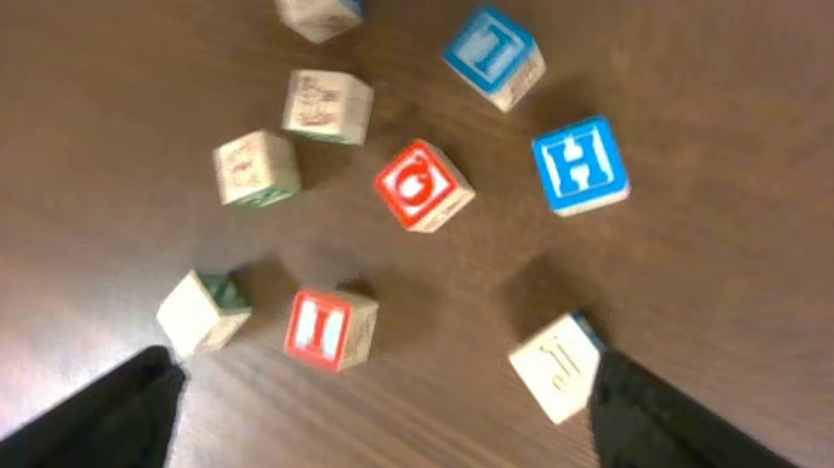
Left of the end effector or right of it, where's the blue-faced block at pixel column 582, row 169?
right

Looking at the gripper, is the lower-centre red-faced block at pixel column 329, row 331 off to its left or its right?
left

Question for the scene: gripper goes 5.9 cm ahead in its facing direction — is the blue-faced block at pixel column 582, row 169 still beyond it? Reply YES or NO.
YES

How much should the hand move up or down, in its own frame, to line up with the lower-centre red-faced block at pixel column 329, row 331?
9.9 cm down

